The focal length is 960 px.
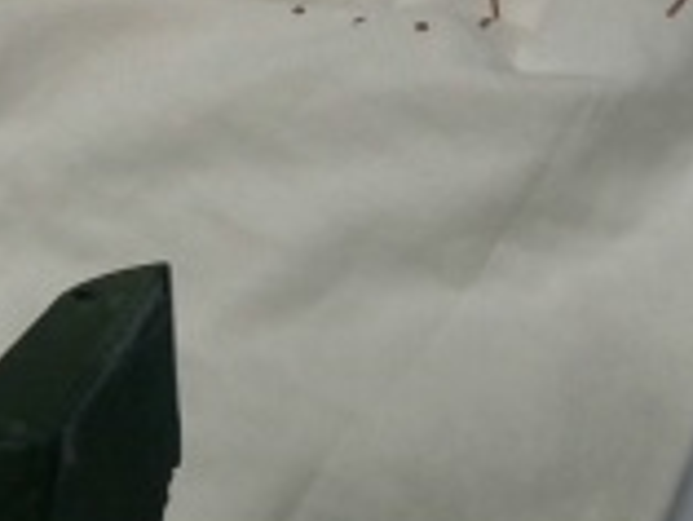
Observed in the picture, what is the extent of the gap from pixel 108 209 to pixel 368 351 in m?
0.06

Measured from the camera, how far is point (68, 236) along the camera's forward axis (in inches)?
7.63

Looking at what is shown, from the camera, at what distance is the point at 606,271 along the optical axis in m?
0.18

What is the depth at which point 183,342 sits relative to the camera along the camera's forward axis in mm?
176

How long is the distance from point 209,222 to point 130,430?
110 millimetres

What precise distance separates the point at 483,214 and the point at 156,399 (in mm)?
107

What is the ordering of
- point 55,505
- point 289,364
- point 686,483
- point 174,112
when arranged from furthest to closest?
point 174,112 > point 289,364 > point 686,483 > point 55,505

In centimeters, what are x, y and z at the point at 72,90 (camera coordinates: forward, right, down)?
(21.5, -6.0, -3.7)

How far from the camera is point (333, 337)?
0.17 meters

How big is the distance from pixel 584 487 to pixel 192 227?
9.0 cm

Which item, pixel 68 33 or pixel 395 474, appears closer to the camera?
pixel 395 474

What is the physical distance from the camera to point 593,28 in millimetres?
204

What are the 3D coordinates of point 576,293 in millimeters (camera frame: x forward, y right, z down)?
(174, 42, 6)

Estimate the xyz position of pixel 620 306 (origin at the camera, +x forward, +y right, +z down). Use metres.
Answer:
(0.172, 0.050, 0.008)

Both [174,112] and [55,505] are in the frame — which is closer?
[55,505]

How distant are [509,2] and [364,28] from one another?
0.03 metres

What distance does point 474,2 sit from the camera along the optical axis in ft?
0.70

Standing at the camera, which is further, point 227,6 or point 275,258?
point 227,6

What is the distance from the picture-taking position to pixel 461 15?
8.31 inches

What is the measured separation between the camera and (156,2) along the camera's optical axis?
216 millimetres

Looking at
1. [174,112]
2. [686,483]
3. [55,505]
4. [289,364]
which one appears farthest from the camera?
[174,112]

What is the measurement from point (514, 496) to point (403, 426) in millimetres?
22

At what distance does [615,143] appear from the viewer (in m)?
0.19
